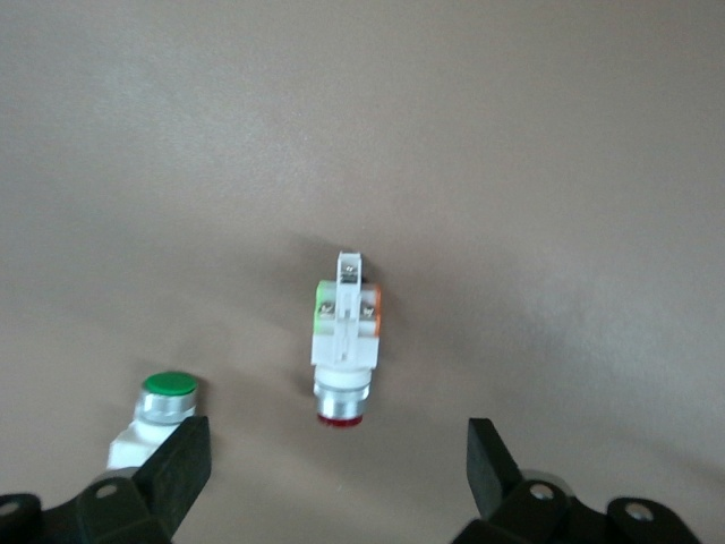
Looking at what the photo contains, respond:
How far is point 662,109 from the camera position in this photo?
224mm

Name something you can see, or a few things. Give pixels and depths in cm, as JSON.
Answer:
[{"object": "red button", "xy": [341, 339], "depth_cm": 20.1}]

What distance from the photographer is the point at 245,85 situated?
0.214 m

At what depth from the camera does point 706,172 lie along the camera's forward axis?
230 millimetres

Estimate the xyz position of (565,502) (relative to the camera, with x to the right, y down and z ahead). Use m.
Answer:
(0.046, 0.052, 0.101)

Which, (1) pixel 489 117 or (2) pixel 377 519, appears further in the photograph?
(2) pixel 377 519

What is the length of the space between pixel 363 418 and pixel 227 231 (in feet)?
0.407

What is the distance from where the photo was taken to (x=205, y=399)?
237 mm

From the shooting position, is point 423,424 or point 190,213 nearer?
point 190,213

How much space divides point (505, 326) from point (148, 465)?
0.182 m

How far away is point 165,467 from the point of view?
0.388ft

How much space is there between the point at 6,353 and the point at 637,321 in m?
0.339

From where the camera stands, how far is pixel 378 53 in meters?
0.215

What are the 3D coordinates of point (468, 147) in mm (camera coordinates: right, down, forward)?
(52, -66, 223)

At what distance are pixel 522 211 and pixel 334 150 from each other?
0.336 ft

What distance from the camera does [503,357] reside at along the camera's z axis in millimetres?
240

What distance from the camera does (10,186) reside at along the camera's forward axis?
8.53 inches
